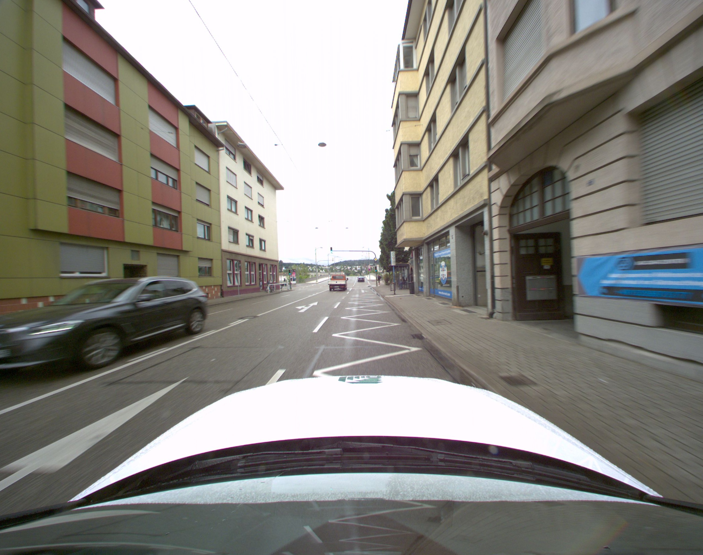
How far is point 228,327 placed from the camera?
8.41 m

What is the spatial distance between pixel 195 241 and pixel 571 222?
75.0 feet

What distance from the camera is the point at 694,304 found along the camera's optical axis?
3.21m

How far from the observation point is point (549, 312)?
7620 mm

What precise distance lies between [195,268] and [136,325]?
16.8m

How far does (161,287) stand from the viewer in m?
8.42

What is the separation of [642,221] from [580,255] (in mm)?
991

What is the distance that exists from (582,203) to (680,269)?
1865 mm

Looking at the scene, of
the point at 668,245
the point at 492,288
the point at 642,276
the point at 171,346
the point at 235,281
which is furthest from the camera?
the point at 235,281

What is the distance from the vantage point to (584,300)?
15.8 ft

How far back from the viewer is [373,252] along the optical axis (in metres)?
41.4

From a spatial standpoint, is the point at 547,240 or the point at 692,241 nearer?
the point at 692,241

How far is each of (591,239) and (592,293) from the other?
94 centimetres

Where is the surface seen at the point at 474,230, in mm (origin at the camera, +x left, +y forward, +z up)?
(-5030, 11189, 1925)

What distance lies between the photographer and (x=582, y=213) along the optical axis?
15.7ft

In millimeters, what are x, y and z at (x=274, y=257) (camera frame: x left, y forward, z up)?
(12244, 39278, 2746)

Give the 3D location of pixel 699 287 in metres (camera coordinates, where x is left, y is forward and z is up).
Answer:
(-4.12, 3.16, -0.14)

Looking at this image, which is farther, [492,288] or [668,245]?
[492,288]

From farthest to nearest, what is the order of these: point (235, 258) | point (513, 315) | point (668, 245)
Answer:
point (235, 258) > point (513, 315) > point (668, 245)

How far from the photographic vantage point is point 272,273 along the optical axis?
38.6 m

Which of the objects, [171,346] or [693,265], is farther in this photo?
[171,346]

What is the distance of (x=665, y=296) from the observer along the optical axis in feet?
11.5

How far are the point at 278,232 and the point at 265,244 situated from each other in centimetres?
611
